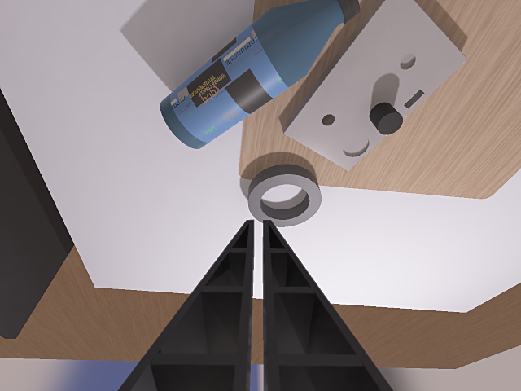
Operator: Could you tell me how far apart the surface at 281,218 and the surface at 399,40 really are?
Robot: About 11in.
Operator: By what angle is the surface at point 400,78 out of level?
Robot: About 0 deg.
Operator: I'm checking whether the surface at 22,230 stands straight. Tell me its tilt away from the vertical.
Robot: About 0 deg.
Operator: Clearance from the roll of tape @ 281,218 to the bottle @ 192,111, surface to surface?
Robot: About 4in.
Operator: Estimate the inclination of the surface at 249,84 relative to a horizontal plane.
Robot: About 1 deg.
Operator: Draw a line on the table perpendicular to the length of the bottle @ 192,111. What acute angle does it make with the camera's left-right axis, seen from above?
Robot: About 57 deg.
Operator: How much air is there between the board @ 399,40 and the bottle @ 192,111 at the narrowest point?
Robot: About 1in.
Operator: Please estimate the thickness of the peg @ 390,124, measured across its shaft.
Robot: About 1in.
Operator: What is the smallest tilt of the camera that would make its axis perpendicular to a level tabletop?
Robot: About 43 deg.
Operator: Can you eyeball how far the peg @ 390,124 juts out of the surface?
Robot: About 1in.
